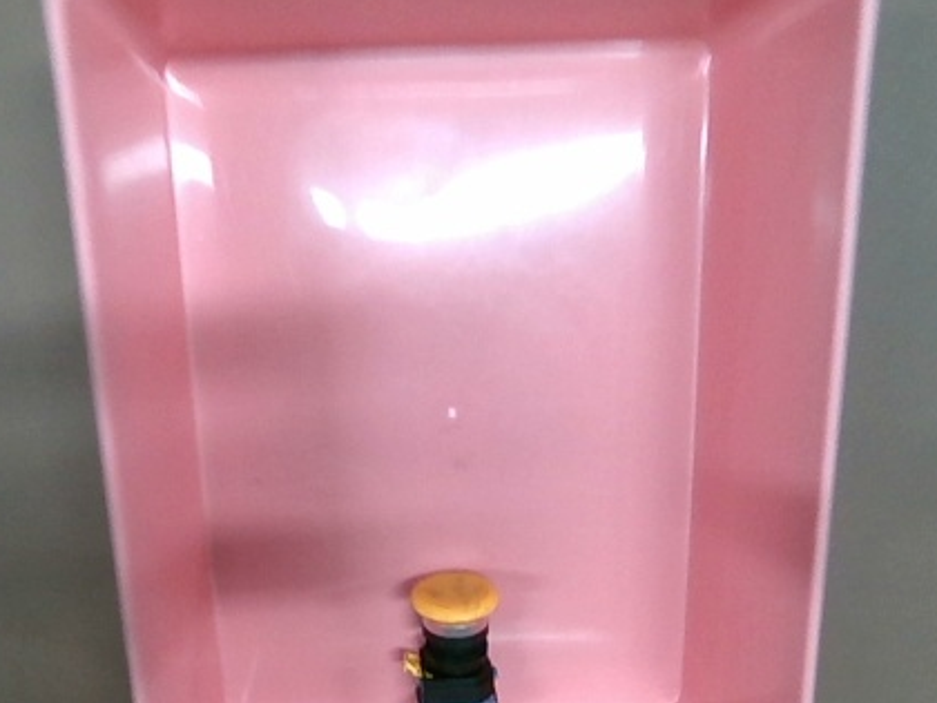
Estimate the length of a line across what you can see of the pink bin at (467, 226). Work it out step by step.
Actual size ≈ 24.4 cm
Edges: (100, 425), (836, 407)
Size in the image = √((836 − 100)² + (425 − 407)²) = 736 px
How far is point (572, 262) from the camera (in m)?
0.362
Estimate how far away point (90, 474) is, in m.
0.378
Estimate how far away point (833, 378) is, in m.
0.282
